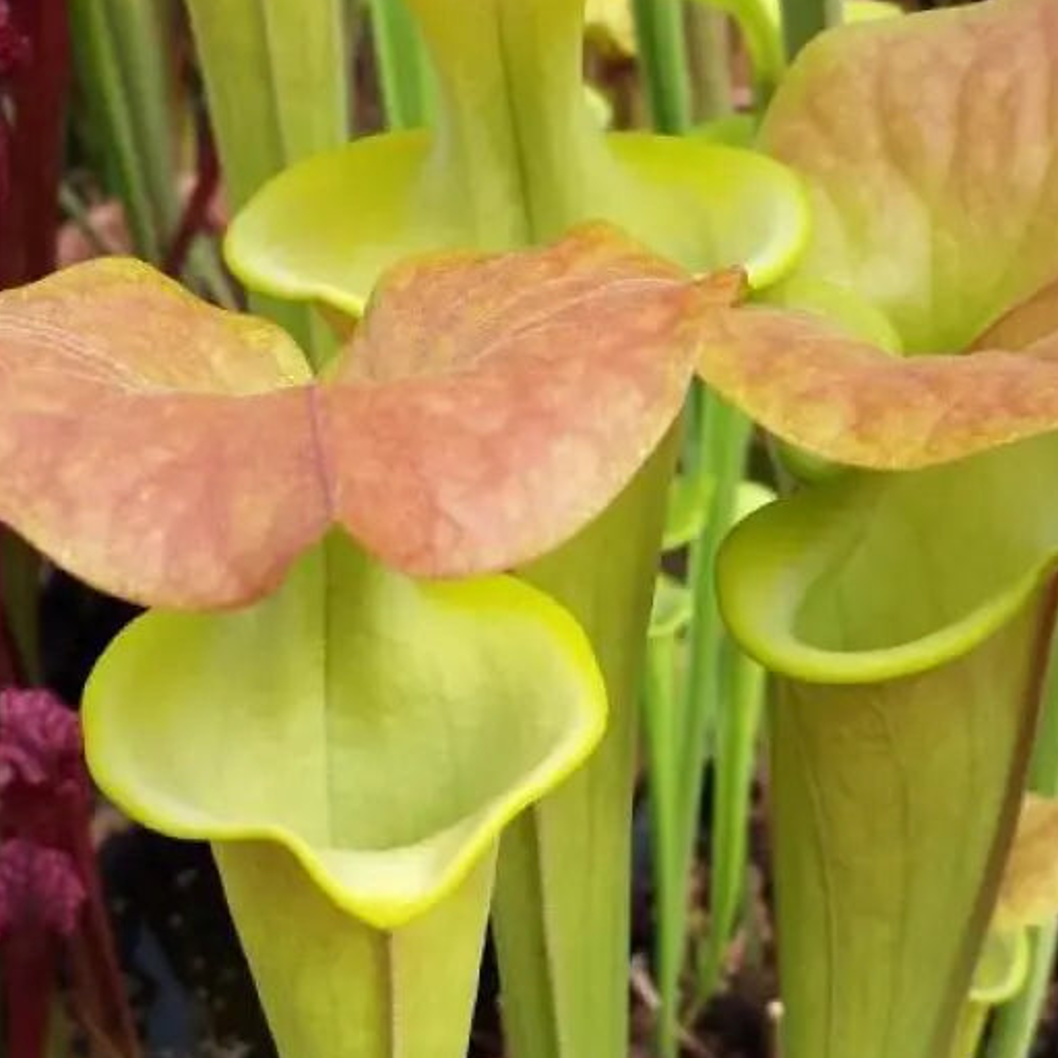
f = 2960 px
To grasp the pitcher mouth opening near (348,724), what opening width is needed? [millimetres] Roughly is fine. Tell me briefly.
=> Close to 77 mm.
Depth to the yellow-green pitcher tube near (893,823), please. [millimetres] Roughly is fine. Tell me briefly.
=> About 483 mm.
